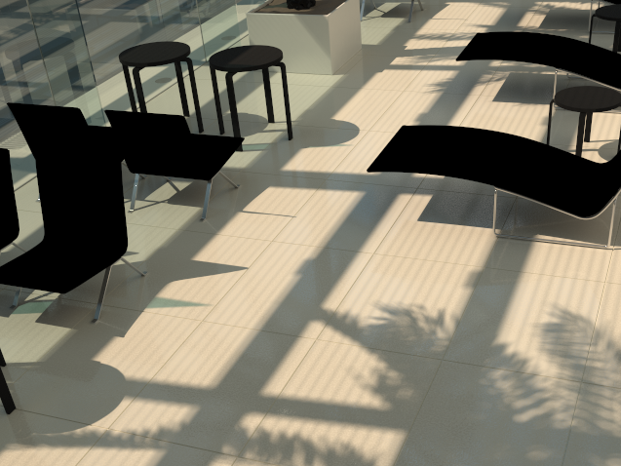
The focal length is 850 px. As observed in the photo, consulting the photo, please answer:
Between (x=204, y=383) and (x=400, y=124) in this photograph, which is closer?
(x=204, y=383)

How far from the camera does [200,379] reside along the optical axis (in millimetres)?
5084

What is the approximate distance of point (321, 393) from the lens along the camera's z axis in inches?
191

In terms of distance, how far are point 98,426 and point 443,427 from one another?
1945mm

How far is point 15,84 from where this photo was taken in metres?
7.75

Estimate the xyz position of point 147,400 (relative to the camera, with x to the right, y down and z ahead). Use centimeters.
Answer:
(-96, 98, 495)

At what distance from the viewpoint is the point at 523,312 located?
17.8 feet

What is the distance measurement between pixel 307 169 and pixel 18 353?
125 inches

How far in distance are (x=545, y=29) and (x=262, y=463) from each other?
809 cm

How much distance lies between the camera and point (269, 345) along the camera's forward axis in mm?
5338

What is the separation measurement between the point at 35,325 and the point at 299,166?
9.60ft

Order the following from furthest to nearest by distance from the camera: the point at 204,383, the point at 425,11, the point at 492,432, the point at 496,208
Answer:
the point at 425,11
the point at 496,208
the point at 204,383
the point at 492,432

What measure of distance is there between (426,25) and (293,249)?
5.92 metres

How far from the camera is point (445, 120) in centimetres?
847

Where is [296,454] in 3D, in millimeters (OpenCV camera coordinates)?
(-75, 1174, 4412)

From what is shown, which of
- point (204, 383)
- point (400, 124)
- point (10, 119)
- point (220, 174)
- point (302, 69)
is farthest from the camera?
point (302, 69)

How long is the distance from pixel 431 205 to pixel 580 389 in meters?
2.51

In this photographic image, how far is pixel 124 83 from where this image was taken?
30.3 feet

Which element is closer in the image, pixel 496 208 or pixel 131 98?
pixel 496 208

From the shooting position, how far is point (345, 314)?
5583 mm

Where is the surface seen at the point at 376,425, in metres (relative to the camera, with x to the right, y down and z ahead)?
(0.36, 1.05, 4.57)

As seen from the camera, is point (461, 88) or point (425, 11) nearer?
point (461, 88)

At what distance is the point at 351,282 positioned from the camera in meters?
5.94
